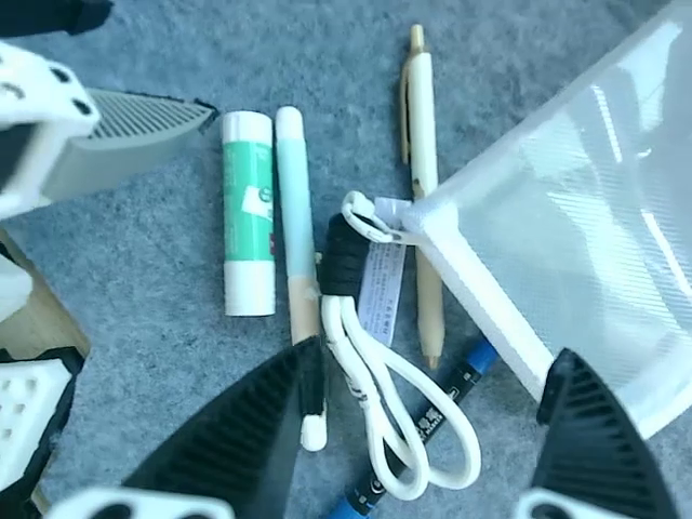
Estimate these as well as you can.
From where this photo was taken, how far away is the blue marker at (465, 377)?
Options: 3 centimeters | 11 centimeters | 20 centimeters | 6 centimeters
20 centimeters
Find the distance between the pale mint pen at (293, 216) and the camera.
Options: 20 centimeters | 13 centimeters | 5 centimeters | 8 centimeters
20 centimeters
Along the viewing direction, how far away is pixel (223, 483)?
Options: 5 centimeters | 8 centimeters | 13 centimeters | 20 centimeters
8 centimeters
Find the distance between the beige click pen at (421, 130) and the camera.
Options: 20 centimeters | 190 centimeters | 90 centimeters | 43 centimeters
20 centimeters
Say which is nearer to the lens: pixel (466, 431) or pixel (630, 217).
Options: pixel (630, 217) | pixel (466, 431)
pixel (466, 431)
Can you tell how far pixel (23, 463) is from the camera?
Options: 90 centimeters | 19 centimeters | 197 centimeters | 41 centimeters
19 centimeters
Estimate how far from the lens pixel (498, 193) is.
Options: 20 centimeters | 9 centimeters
20 centimeters
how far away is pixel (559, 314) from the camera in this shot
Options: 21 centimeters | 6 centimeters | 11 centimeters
21 centimeters
